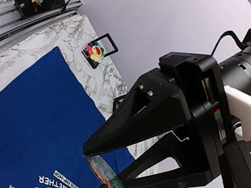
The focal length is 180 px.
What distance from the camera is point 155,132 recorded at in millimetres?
101

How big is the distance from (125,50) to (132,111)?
0.583 meters

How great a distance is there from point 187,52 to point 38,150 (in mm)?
585

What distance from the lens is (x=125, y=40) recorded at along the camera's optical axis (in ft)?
2.183

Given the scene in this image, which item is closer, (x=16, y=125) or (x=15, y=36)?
(x=16, y=125)

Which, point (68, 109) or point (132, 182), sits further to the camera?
point (68, 109)

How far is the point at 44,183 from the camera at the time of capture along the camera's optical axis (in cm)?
27.6

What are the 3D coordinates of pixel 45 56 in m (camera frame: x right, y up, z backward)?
(-0.187, 0.087, -0.376)

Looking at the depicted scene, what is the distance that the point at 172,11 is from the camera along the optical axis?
0.561 m

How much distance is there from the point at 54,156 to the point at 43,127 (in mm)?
63

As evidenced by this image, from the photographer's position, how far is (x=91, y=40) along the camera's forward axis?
0.585m

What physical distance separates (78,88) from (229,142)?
399 millimetres

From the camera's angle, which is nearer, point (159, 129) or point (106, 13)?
point (159, 129)

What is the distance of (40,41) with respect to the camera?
14.75 inches

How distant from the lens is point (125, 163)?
1.758ft

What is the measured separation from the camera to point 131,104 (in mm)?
137

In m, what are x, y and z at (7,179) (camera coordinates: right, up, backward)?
(-0.195, -0.134, -0.219)
